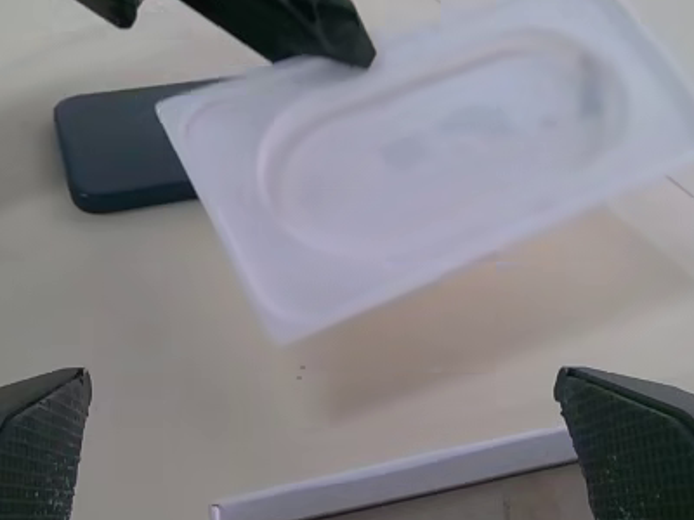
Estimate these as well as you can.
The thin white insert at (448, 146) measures 7.9 centimeters across.
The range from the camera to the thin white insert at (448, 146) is 22.1 centimeters.
